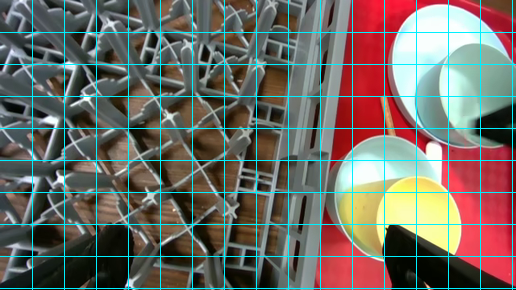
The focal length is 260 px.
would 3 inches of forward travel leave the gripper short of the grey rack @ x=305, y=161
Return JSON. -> {"answer": true}
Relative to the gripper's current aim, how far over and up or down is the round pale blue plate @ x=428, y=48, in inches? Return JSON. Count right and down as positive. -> {"right_in": 8.7, "down_in": -1.5}
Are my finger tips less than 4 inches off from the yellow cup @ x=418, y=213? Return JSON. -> {"answer": false}
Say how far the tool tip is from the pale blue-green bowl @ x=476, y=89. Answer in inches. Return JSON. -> {"answer_in": 15.4}
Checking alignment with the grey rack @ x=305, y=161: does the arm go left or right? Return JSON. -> {"answer": "right"}
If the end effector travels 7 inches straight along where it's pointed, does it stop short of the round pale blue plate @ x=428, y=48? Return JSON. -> {"answer": true}
